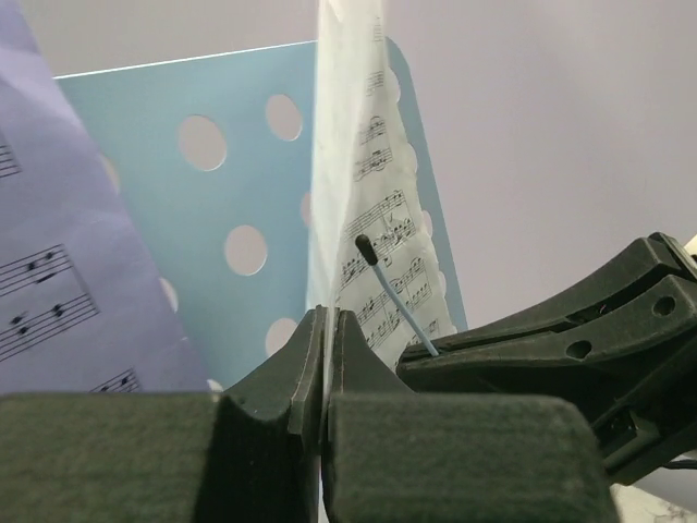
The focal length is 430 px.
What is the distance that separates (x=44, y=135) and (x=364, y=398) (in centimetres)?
12.6

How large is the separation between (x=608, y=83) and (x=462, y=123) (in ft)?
0.681

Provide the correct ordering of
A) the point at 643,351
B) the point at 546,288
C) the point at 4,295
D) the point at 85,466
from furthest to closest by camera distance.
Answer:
the point at 546,288 → the point at 643,351 → the point at 4,295 → the point at 85,466

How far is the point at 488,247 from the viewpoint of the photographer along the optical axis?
74.2 cm

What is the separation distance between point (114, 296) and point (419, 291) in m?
0.151

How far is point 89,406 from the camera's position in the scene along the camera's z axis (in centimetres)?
3.4

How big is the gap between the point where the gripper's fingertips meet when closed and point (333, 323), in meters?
0.022

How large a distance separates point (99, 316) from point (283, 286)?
0.074 meters

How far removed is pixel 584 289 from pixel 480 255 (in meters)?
0.584

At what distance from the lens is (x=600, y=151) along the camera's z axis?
0.553 m

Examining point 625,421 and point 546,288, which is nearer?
point 625,421

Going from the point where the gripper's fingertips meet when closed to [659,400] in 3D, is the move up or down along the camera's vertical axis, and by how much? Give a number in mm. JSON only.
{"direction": "down", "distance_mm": 33}

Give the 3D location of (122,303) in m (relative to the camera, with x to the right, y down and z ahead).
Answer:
(-0.070, 0.011, 0.130)

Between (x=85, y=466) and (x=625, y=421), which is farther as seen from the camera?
(x=625, y=421)

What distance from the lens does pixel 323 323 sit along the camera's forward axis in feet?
0.417

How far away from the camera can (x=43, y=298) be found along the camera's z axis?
0.377ft

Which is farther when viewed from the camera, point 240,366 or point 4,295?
point 240,366

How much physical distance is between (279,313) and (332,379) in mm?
98

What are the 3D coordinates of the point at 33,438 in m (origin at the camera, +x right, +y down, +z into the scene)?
(-0.024, 0.013, 0.032)

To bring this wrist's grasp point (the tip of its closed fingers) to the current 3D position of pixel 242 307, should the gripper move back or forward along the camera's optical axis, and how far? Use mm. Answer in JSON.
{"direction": "forward", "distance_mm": 21}

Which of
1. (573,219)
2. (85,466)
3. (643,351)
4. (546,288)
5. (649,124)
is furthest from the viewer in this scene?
(546,288)

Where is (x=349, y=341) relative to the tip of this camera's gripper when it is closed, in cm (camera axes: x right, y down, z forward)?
(0.6, 0.1, -3.8)

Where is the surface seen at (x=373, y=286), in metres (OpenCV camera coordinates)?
(0.010, 0.009, 0.197)

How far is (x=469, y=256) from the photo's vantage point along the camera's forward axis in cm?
77.7

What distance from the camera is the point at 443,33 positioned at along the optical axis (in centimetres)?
62.1

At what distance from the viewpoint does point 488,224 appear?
2.364 feet

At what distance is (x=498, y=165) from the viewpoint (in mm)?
658
